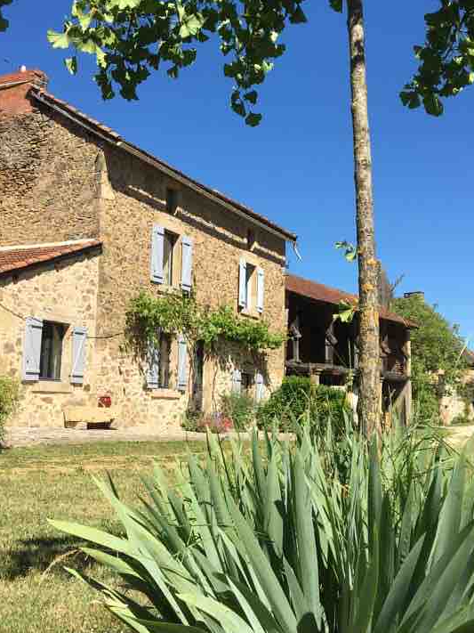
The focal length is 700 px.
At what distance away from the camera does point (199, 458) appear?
3212 millimetres

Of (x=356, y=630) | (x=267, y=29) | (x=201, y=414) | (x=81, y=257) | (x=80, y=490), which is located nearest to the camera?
(x=356, y=630)

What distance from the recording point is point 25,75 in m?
15.9

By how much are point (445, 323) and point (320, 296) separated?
19.7 metres

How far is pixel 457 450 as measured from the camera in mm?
2536

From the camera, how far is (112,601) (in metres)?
2.45

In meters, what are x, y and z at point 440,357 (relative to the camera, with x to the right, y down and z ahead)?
(11.04, 2.22, 38.16)

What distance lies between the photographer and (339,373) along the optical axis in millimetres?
23688

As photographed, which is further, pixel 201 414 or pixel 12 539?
pixel 201 414

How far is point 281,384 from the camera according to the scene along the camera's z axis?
70.0ft

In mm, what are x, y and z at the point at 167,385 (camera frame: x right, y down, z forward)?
(-1680, 1678, 17086)

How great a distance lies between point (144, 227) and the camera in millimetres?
16256

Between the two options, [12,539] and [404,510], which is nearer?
[404,510]

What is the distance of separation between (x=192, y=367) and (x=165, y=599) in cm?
1558

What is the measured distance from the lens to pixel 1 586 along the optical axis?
371cm

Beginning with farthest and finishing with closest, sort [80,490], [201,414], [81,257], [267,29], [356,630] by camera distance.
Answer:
[201,414]
[81,257]
[80,490]
[267,29]
[356,630]

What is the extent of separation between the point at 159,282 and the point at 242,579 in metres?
14.9

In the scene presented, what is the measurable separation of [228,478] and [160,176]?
48.6 feet

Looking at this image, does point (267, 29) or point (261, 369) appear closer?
point (267, 29)

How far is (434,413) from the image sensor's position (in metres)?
2.76

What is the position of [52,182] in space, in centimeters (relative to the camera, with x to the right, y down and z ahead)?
(-408, -296, 1546)

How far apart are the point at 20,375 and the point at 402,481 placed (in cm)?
1155

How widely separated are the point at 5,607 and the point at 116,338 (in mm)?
12129
